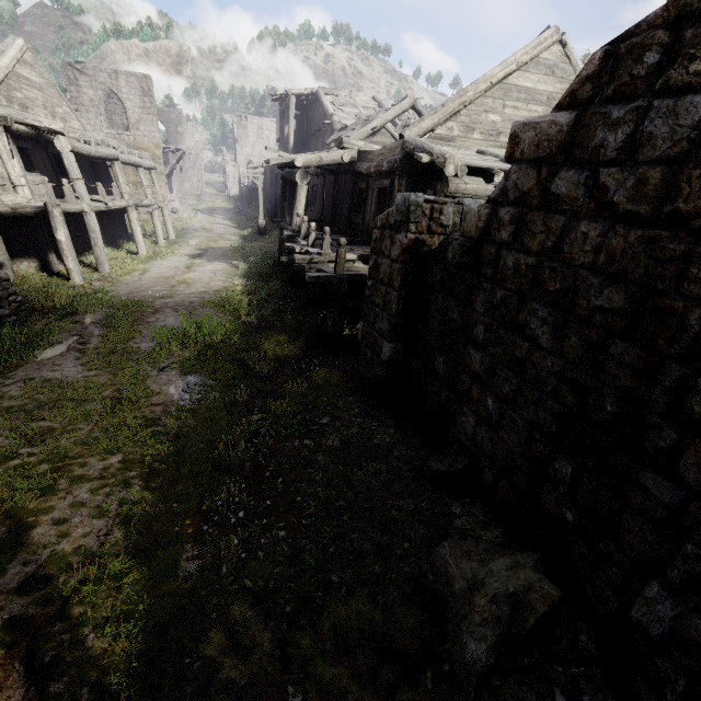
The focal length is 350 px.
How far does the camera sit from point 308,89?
89.4 ft

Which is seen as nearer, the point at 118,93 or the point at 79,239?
the point at 79,239

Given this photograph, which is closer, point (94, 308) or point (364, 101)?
point (94, 308)

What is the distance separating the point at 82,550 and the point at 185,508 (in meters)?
0.95

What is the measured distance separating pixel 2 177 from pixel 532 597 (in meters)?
20.0

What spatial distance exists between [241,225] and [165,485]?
34.8 metres

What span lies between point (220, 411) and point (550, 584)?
4.96 meters

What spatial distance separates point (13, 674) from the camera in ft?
8.45

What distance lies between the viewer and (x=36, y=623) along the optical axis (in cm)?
287

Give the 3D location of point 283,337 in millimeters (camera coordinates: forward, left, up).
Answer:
(8672, 1667, 312)

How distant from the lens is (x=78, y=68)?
2692 centimetres

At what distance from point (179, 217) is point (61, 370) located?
113 ft

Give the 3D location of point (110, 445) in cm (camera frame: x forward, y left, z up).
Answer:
(485, 333, -131)

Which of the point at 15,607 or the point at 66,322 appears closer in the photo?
the point at 15,607

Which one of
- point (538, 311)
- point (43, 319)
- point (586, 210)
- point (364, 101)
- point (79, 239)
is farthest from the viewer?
point (364, 101)

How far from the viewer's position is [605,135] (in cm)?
281

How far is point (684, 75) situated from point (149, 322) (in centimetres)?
1035

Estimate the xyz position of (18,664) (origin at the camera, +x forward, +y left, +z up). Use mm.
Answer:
(2627, 2492, -2352)

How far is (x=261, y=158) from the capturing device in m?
54.7

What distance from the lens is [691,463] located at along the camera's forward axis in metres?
2.47

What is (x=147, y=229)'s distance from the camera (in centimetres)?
2909

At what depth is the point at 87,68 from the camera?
88.9 feet

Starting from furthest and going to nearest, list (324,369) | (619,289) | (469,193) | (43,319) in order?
(43,319) → (469,193) → (324,369) → (619,289)
